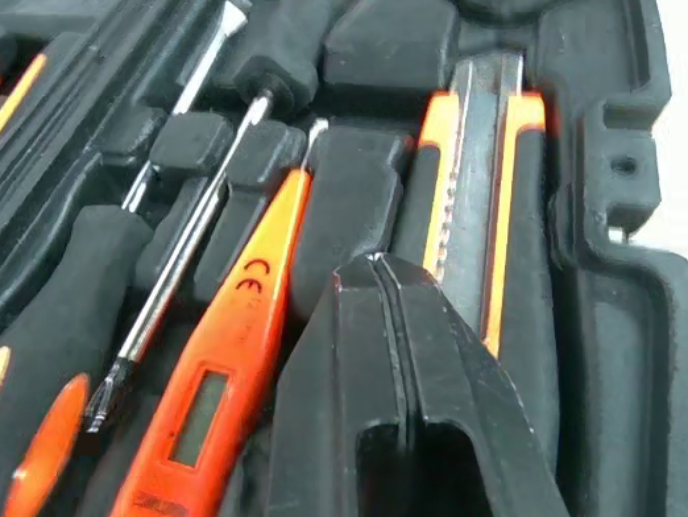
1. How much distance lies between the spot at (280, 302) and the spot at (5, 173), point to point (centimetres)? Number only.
7.7
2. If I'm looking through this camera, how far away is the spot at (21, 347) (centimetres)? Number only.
10.4
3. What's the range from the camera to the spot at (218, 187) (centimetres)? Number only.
12.2
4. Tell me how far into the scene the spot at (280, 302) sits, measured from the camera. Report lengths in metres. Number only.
0.106
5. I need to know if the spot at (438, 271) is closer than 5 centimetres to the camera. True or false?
false
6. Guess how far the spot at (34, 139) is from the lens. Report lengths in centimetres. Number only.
13.0
